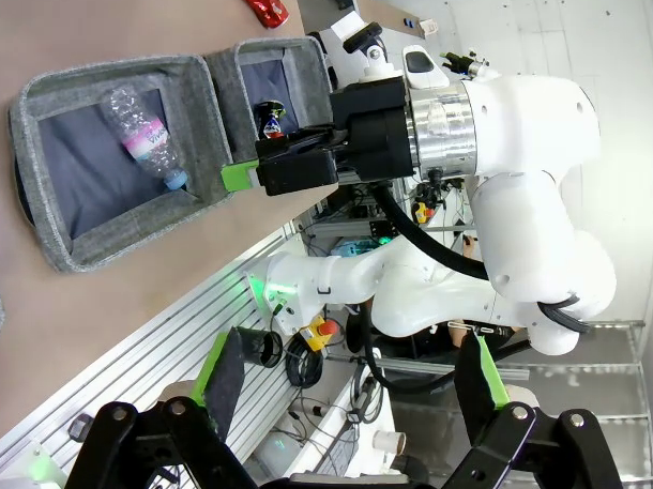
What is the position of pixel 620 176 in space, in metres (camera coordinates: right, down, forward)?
(2.434, -0.576, 2.540)

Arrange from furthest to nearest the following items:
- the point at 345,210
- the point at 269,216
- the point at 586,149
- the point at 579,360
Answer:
the point at 579,360 → the point at 345,210 → the point at 269,216 → the point at 586,149

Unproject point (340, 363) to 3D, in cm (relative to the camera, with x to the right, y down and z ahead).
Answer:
(4.6, 38.1, 120.9)

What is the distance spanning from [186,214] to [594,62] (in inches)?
126.58

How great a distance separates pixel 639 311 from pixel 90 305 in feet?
13.590

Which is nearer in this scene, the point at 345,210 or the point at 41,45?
the point at 41,45

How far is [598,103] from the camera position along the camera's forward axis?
2.413 m

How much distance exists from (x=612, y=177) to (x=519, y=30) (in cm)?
142.3

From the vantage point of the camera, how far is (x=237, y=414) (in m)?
0.856

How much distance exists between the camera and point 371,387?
1.184 meters

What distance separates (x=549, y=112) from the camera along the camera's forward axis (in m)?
0.260

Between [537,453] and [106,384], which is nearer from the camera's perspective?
[537,453]

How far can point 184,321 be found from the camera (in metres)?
0.742

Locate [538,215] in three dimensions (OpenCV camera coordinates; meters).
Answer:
(0.179, -0.025, 0.294)

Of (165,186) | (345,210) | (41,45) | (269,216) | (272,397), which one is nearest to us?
(41,45)

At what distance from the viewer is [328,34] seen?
162.0cm

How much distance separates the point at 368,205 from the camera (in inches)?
97.21

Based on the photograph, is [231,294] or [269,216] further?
[231,294]

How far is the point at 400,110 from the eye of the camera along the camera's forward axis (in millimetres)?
292

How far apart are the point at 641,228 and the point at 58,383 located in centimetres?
378.1

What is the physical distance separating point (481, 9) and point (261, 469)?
3.324m

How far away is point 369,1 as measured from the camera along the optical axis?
1663 mm

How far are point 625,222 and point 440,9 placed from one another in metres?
2.409
